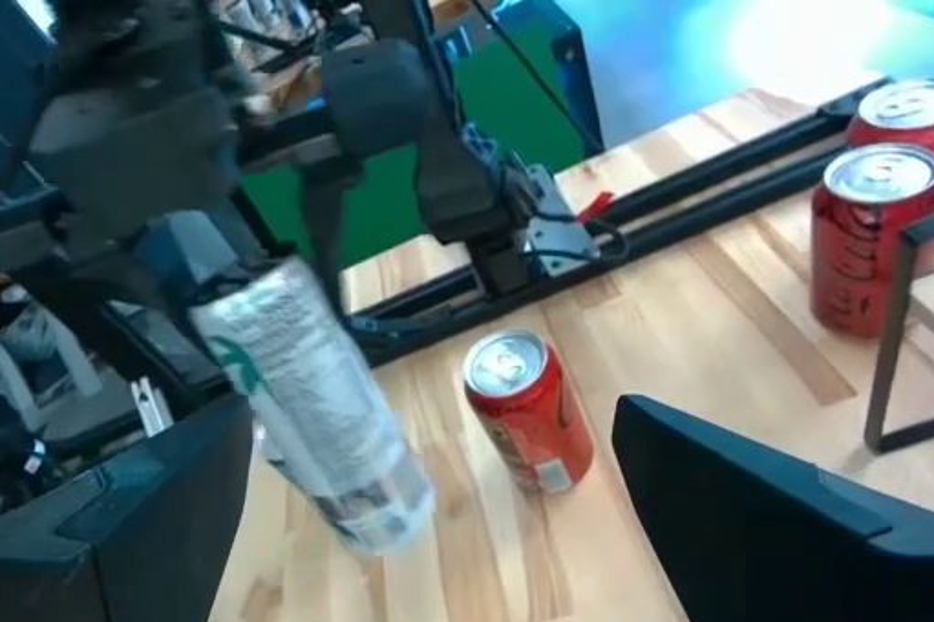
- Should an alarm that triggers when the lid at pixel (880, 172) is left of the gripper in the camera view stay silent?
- Yes
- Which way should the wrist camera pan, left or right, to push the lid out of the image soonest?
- Left
